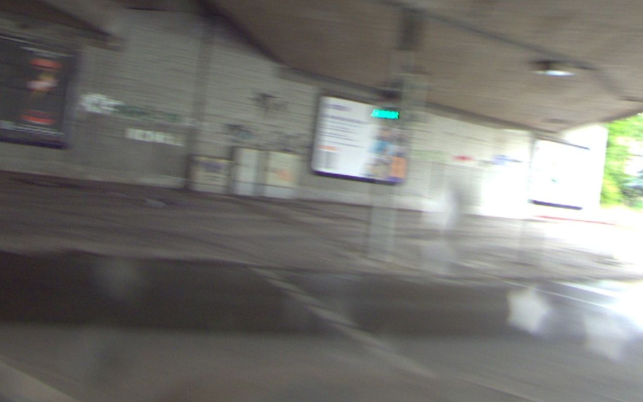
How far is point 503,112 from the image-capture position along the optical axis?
22287 mm

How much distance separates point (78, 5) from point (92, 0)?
68cm

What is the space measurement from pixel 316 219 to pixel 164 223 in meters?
4.79

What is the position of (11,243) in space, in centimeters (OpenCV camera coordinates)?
(-393, 51, 789)

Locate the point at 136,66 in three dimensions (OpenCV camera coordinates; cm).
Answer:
(-546, -385, 1802)

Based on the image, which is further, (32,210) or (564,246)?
(564,246)

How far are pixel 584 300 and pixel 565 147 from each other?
63.3 ft

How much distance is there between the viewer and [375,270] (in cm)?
947

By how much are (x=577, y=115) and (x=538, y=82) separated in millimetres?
5483

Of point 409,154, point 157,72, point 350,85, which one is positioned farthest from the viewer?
point 409,154

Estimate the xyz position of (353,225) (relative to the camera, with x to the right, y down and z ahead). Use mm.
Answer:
(757, 534, 14112)

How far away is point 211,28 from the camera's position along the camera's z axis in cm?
1884

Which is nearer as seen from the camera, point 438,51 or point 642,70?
point 642,70

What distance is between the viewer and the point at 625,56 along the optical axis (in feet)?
37.0

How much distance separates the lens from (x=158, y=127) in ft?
60.6

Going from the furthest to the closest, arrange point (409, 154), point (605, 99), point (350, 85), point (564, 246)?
1. point (409, 154)
2. point (350, 85)
3. point (605, 99)
4. point (564, 246)

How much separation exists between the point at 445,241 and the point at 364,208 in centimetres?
766

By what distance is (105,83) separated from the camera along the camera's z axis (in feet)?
58.0

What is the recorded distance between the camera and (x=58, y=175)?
1740cm

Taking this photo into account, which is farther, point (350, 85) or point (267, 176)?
point (350, 85)

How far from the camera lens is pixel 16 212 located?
967 centimetres

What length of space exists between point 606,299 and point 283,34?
932 cm

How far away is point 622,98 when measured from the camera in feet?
50.6
